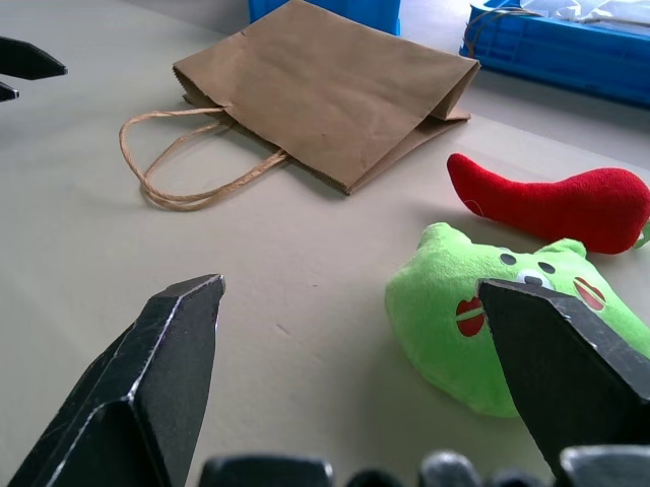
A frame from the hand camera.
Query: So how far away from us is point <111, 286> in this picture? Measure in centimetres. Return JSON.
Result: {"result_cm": 22.2}
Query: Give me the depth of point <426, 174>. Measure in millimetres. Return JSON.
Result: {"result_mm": 292}
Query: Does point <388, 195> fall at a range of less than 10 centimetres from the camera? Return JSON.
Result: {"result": false}
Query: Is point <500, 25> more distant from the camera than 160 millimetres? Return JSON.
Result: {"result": true}
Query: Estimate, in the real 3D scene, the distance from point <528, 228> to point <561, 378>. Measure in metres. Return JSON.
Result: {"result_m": 0.188}
